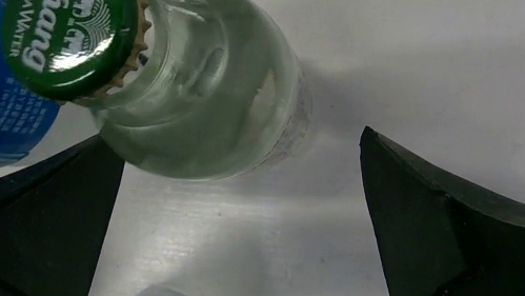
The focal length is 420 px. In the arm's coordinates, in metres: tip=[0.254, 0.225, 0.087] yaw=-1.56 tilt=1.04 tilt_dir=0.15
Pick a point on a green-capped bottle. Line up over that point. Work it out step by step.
Green-capped bottle: pixel (195, 93)
Where the gripper would land: (241, 141)
Error right in the image ~ 0.006 m (measured parallel to the ground, though from here the point appears left of the landing spot)
Error up in the image ~ 0.010 m
Image right, in the arm's axes = (cos(yaw), sin(yaw)) = (cos(-1.56), sin(-1.56)) = (0.011, -1.000)
Image up, in the arm's axes = (-sin(yaw), cos(yaw)) = (1.000, 0.011)
Move = error right * image right + error up * image up = 0.006 * (0.011, -1.000) + 0.010 * (1.000, 0.011) = (0.010, -0.006) m
Goal = tip + move = (0.254, 0.225) + (0.010, -0.006) = (0.264, 0.219) m
Distance to move = sqrt(0.010**2 + (-0.006)**2) = 0.012 m
Lined up to begin with (within 0.02 m)? 0.012 < 0.02, so yes
